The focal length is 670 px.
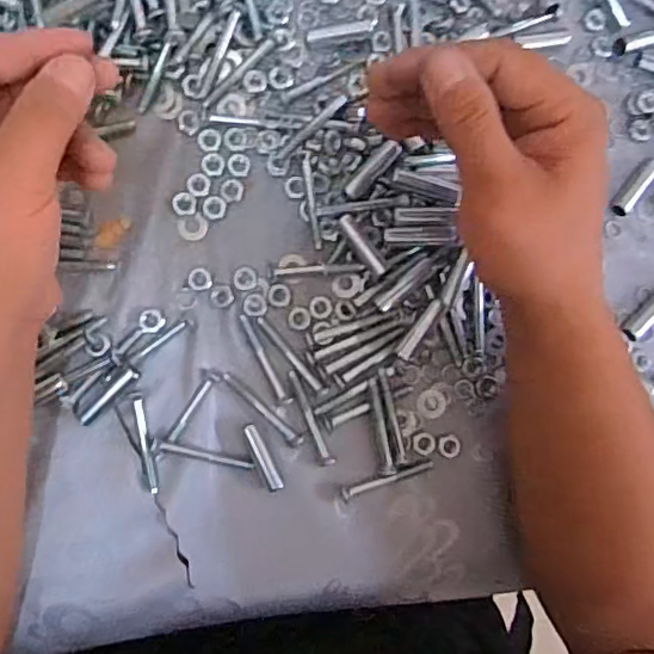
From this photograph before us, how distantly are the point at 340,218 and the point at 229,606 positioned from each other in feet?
0.73

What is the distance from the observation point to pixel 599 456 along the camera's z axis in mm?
327

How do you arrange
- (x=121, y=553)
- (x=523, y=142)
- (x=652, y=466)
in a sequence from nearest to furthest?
1. (x=523, y=142)
2. (x=652, y=466)
3. (x=121, y=553)

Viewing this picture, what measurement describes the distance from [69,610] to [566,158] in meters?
0.33

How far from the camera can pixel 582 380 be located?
30.7cm

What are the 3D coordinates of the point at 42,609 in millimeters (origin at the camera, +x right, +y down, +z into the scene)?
(-150, 148, 349)

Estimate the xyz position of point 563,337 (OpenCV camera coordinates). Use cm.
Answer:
(10.8, 0.5, 30.3)

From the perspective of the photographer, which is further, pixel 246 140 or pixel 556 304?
pixel 246 140

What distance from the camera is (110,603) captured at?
356 mm

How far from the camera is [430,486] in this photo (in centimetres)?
38.2

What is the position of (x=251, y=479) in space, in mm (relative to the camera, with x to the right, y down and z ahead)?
(-42, 85, 369)

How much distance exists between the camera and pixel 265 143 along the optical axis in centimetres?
37.5

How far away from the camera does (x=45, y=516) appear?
0.35 m

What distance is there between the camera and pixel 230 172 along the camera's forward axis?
1.227 feet

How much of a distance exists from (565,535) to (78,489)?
10.29 inches

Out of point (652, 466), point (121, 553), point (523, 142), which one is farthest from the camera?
point (121, 553)

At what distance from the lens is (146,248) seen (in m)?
0.37

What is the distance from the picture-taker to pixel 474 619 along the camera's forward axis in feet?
1.32

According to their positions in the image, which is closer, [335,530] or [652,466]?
[652,466]

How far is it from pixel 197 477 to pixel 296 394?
7.1 cm

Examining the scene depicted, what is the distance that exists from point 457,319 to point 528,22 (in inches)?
7.29

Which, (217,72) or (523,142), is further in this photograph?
(217,72)

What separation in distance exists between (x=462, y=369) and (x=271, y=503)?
0.440 feet
